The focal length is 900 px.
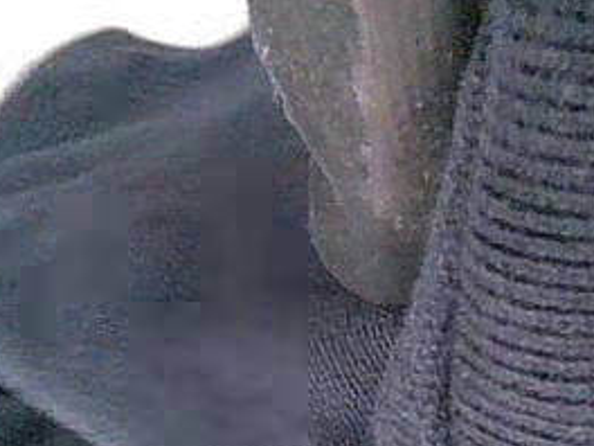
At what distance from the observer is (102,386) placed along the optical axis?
107 mm

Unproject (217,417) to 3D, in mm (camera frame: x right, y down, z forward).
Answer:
(-9, 21, 98)

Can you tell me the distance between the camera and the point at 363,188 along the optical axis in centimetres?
7.1

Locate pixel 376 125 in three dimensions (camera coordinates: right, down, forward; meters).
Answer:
(0.006, -0.007, 0.065)

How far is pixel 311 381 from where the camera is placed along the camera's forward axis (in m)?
0.091

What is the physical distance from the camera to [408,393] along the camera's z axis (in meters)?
0.066

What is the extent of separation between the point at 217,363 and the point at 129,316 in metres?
0.014

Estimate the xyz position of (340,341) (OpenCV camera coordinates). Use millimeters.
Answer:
(4, 12, 89)

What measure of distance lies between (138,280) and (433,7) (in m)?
0.059

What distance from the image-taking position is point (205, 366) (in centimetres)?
10.0

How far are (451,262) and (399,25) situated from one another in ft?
0.052

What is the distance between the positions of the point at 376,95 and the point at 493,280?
0.051ft

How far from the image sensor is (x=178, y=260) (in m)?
0.108

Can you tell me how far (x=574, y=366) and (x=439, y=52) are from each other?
2.3 cm

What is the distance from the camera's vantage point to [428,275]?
6.2 centimetres

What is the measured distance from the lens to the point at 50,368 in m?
0.112

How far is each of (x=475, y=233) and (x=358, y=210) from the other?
1.7 cm

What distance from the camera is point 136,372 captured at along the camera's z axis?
0.105 metres
